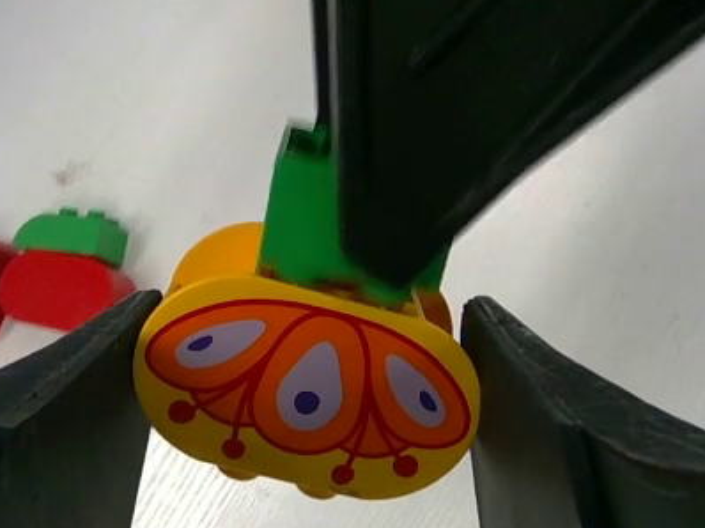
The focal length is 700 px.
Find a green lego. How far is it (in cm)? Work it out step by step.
Pixel: (94, 234)
Opposite edges: (27, 223), (126, 242)
Size in pixels = sqrt((126 - 27)^2 + (242 - 223)^2) = 101 px
Actual size: about 5.1 cm
Depth = focal length * actual size / size in pixels = 700 * 5.1 / 101 = 35.3 cm
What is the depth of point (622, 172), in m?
0.34
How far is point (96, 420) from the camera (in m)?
0.11
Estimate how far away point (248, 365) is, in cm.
11.9
